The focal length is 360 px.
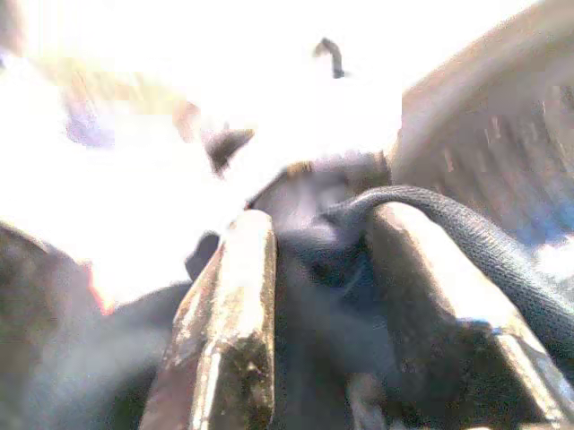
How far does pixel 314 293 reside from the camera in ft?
0.338

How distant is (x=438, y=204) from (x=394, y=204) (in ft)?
0.033

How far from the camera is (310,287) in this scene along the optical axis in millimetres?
103

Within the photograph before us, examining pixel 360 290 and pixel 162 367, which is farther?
pixel 360 290

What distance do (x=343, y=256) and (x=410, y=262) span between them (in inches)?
1.21

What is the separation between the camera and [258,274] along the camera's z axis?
0.216ft

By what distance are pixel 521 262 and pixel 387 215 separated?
0.099 ft

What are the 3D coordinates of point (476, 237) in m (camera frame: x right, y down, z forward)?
(0.042, 0.006, 0.080)

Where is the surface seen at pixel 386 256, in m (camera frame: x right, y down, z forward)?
(0.021, 0.010, 0.079)

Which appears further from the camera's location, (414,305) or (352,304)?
(352,304)

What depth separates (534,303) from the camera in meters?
0.070

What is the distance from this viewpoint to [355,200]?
99 millimetres

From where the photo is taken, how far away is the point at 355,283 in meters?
0.102

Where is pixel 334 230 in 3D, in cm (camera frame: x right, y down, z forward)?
(1.3, 0.5, 9.9)

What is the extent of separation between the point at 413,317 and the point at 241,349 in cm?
3.3

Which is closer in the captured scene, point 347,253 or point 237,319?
point 237,319

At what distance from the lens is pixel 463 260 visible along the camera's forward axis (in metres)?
0.066

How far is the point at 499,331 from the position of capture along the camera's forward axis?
0.054m

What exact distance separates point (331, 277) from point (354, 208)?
21 millimetres

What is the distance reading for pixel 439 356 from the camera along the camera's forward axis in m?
0.062
